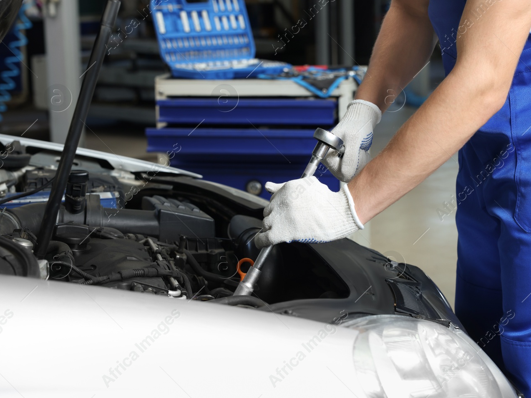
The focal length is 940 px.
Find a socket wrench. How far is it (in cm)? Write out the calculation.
Pixel: (309, 172)
Edges: (241, 294), (331, 133)
Span in pixels = sqrt((331 - 241)**2 + (294 - 133)**2) = 184 px
Real span ~ 37.7 cm
Distance = focal length * real span / span in pixels = 940 * 37.7 / 184 = 192.6 cm
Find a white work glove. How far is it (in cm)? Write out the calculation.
Pixel: (307, 214)
Edges: (264, 216), (353, 210)
Span in pixels = sqrt((353 - 264)**2 + (216 - 210)**2) = 89 px
Real span ~ 17.1 cm
Distance = focal length * real span / span in pixels = 940 * 17.1 / 89 = 180.6 cm
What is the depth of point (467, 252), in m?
2.077
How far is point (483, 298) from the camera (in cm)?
210.1
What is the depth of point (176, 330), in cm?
153.2
